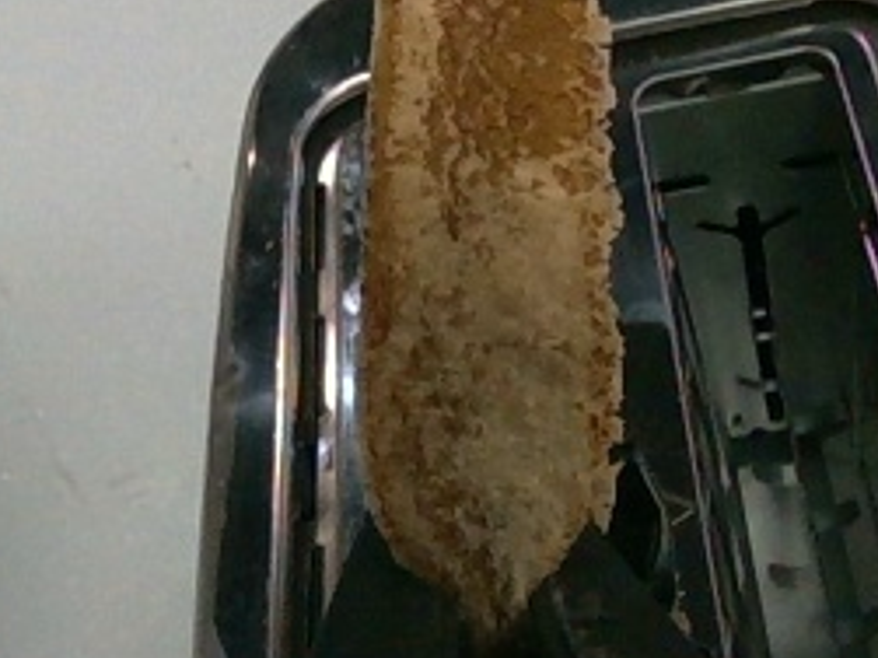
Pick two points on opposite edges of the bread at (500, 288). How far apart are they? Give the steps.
Real span ≈ 1.6 cm
Opposite edges: (365, 288), (610, 288)
Span in the image = 610 - 365 = 245 px
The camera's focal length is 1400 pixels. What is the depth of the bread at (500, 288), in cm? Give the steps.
Depth = focal length · real span / span in the image = 1400 · 1.6 / 245 = 9.1 cm
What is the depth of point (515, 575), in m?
0.082
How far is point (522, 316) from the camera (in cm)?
8.8
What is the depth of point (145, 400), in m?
0.497
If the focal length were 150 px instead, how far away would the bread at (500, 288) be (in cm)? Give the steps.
Depth = focal length · real span / span in the image = 150 · 1.6 / 245 = 1.0 cm
